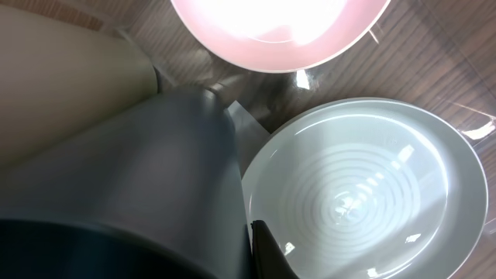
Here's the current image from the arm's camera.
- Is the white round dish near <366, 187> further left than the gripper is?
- no
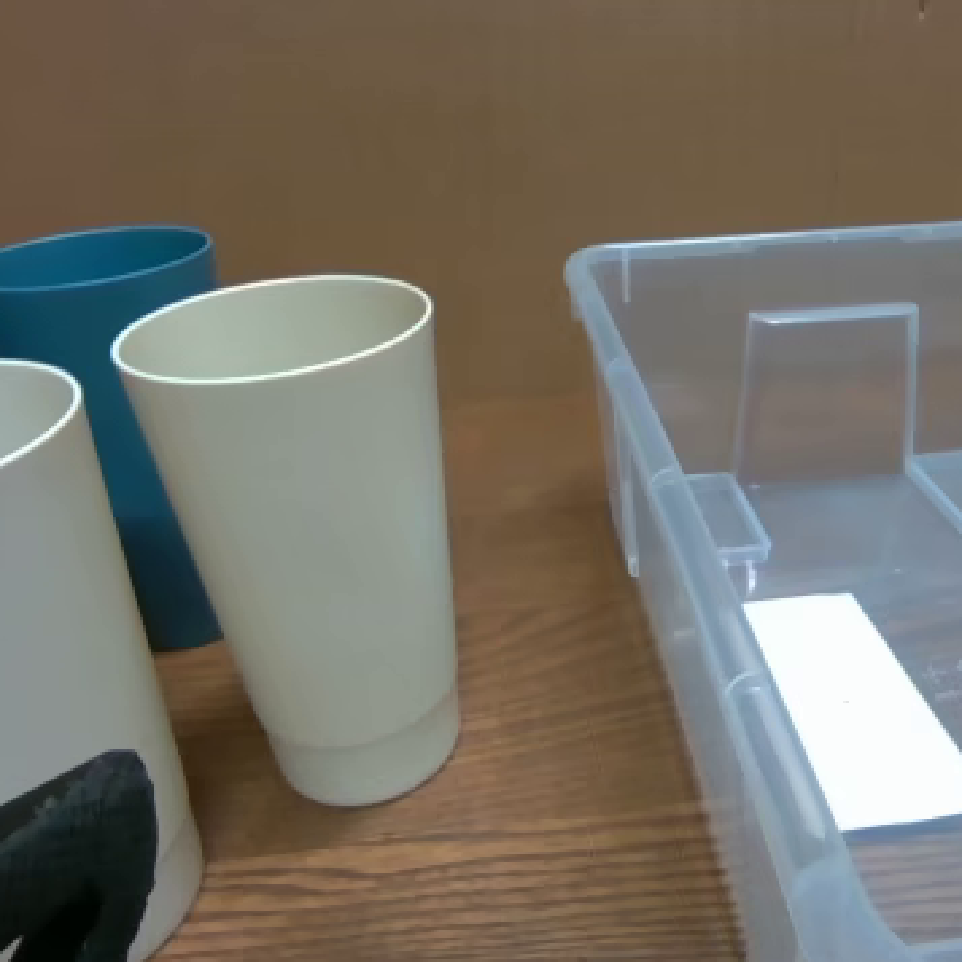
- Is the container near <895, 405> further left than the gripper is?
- no
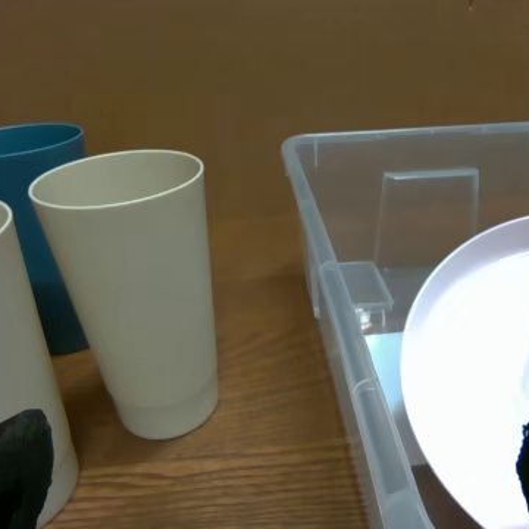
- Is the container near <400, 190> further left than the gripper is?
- no
